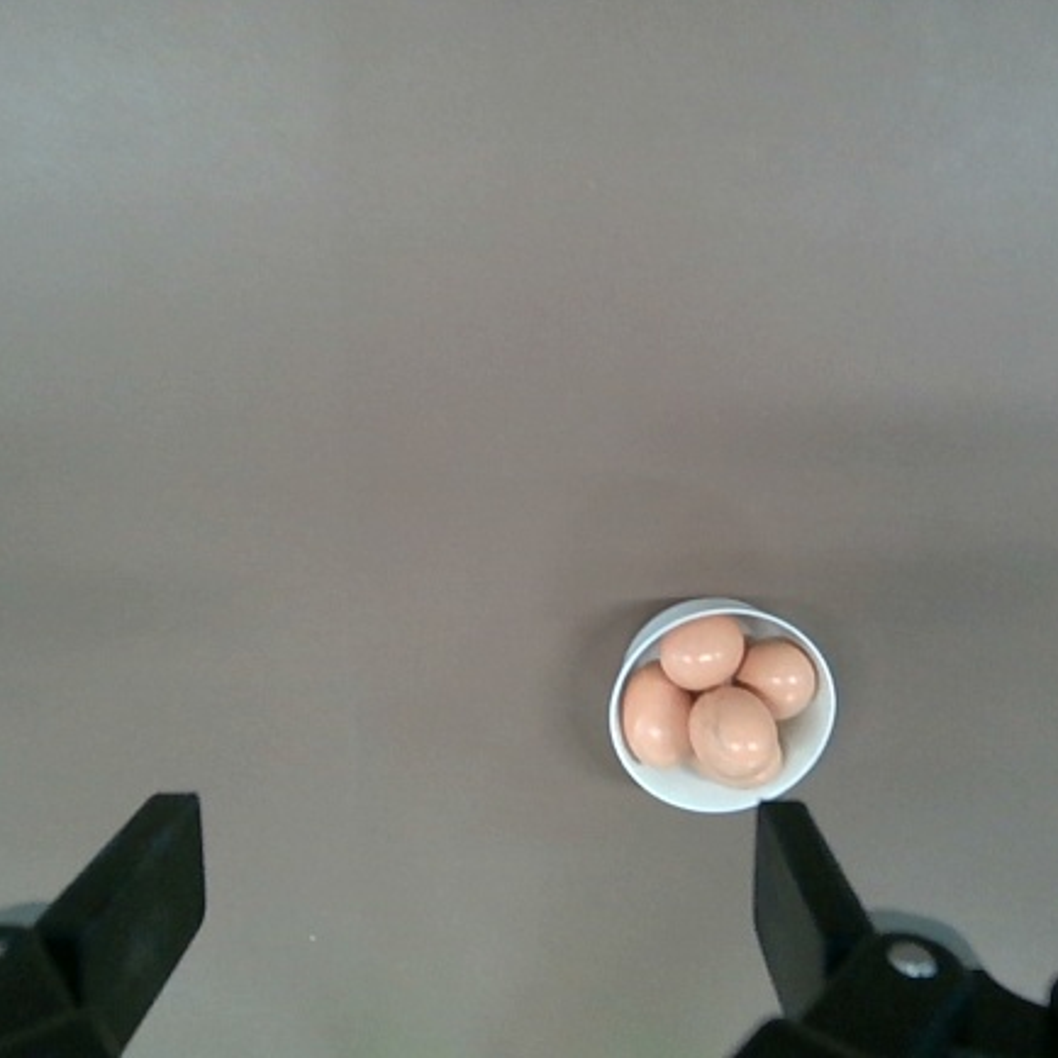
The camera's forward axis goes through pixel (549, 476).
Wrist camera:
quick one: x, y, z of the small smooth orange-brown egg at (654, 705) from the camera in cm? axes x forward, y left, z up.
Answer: (48.8, -5.4, -11.8)
